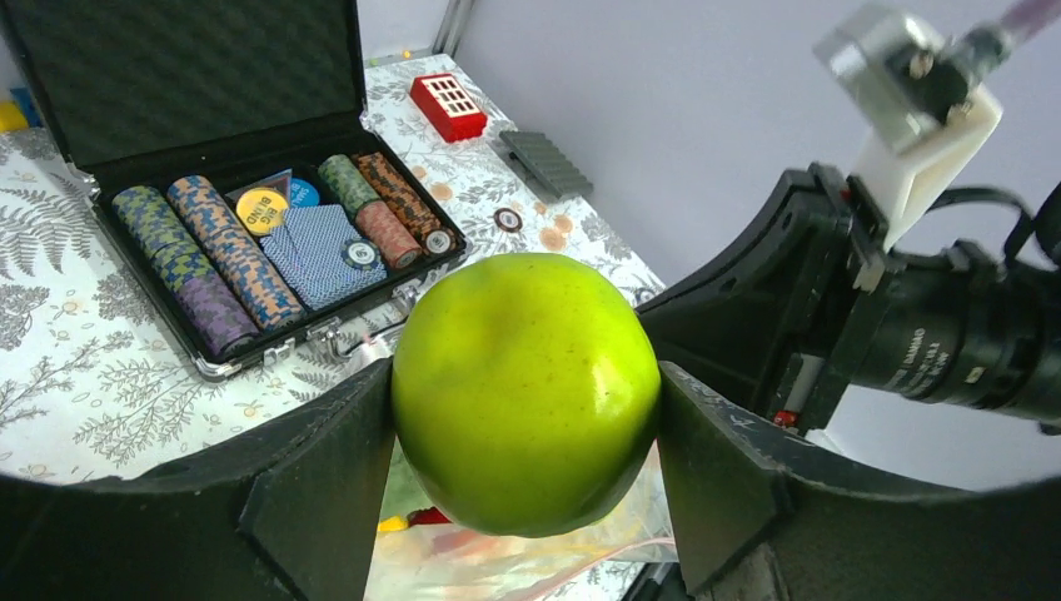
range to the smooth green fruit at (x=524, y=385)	11 cm
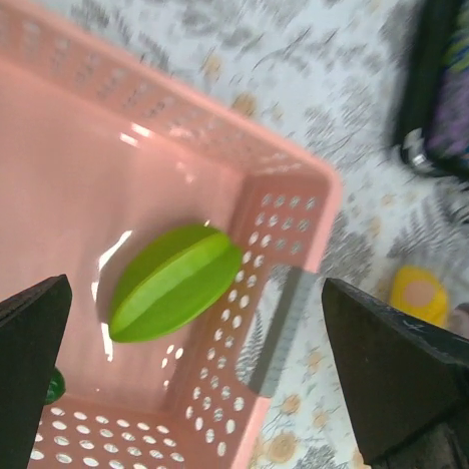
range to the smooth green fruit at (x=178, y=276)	26 cm
